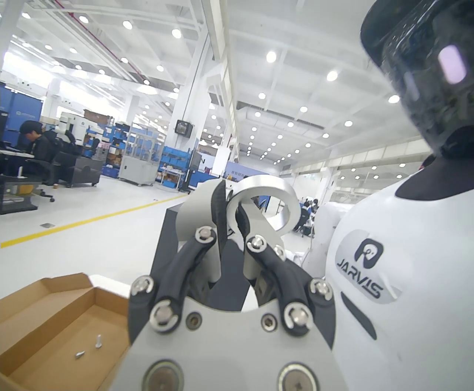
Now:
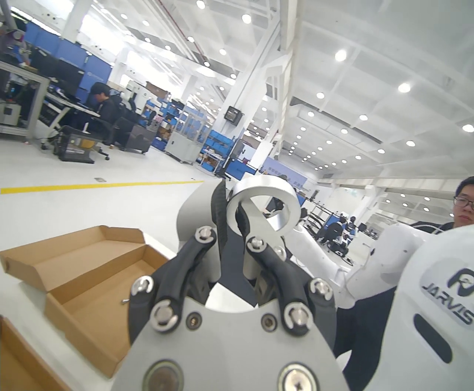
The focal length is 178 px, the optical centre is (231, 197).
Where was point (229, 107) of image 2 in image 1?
[178, 121]
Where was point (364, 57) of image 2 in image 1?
[291, 54]
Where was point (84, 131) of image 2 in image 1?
[19, 176]
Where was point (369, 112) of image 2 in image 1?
[308, 103]
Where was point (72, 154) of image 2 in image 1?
[11, 204]
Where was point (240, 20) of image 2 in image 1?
[171, 35]
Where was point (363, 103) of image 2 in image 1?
[300, 96]
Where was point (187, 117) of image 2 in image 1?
[135, 139]
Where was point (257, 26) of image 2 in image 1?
[188, 39]
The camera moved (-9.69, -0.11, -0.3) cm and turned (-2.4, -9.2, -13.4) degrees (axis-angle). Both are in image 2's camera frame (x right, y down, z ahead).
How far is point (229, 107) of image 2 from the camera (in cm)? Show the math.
Same point in image 1: (178, 121)
Lens distortion: small
With the camera's turn undone = (178, 121) rotated by (2.4, 9.2, 13.4) degrees = (226, 107)
Disparity in x = 226 - 229 = -3 px, too small to triangulate
Depth: about 565.0 cm
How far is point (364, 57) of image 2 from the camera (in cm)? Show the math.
Same point in image 1: (291, 54)
Lens distortion: too large to triangulate
Depth: about 358.0 cm
